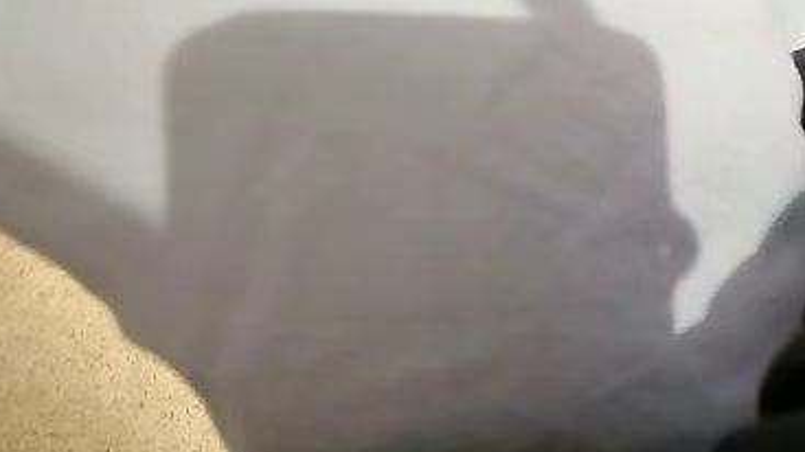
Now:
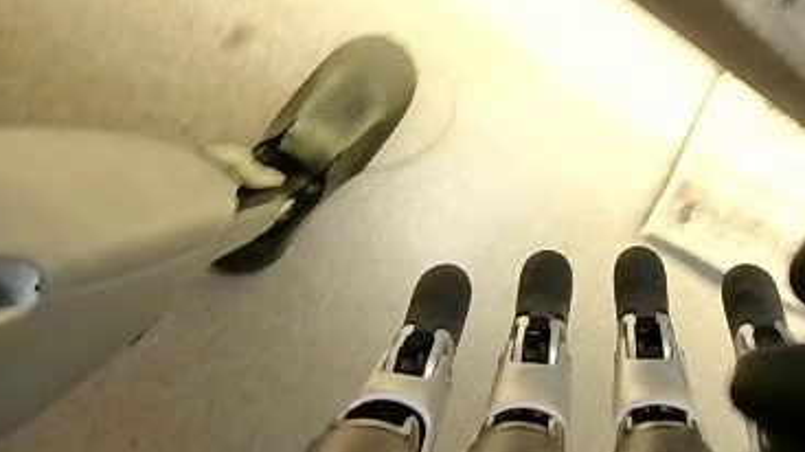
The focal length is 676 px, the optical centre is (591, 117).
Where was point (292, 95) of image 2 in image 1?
out of view
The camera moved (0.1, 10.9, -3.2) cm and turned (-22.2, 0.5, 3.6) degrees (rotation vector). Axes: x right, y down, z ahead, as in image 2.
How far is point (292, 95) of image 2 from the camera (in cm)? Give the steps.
Same point in image 1: out of view, so can't triangulate
Estimated depth: about 47.3 cm
